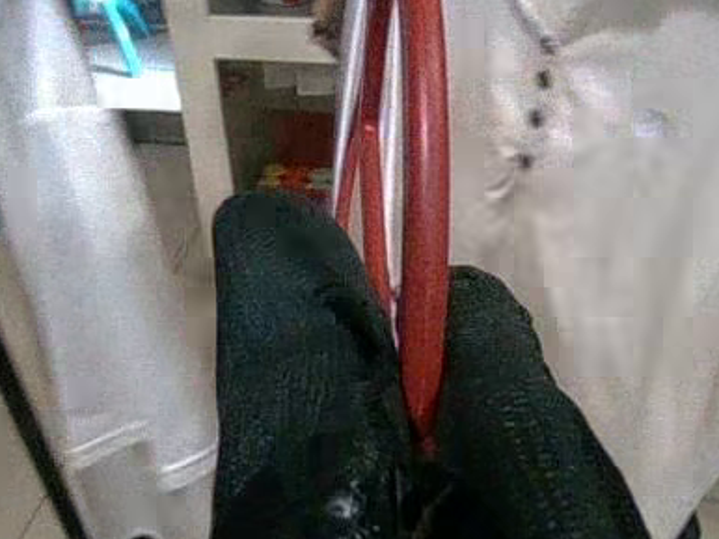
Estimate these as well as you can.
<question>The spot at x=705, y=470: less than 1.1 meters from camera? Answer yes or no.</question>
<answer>yes</answer>
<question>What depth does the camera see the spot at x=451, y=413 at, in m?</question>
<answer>0.066 meters</answer>
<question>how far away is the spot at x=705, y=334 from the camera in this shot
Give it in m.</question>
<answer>0.400 meters</answer>
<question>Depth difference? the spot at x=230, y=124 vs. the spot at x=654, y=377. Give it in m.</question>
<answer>0.703 meters</answer>
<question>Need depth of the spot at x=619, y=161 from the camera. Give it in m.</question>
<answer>0.406 meters</answer>
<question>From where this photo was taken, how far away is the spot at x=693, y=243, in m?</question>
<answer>0.385 meters</answer>
